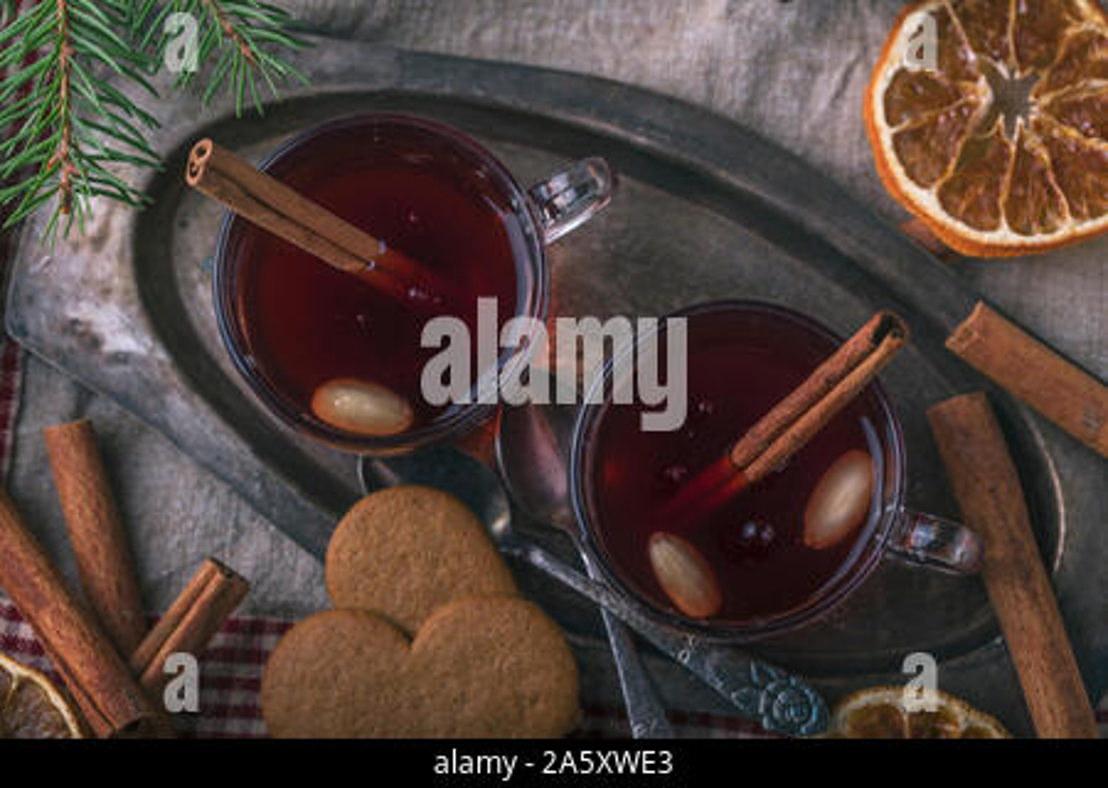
- How long is the gingerbread cookie at <424, 675>, measured along its longest visible side?
[A] 3 inches
[B] 6 inches
- A
- How wide is the glass mug of mulled wine at <762, 523>, so I know how far to open the claw?
[A] 19 inches
[B] 11 inches
[C] 6 inches
[D] 3 inches
- D
- The dried orange slice at <912, 720> — how long is it?
[A] 2 inches
[B] 1 inch
- A
- Report the longest visible dimension of the cinnamon stick at <1013, 567>.
[A] 4 inches
[B] 2 inches
[C] 7 inches
- A
- Length of the metal spoon at <690, 653> (longest side)?
[A] 5 inches
[B] 9 inches
[C] 16 inches
- A
- From end to end, how long is the floating almond at <363, 407>? Roughly is fine.
- 1 inch
- Estimate the camera's range to the cinnamon stick at <1013, 567>.
[A] 36 inches
[B] 8 inches
[C] 77 inches
[D] 17 inches
- D
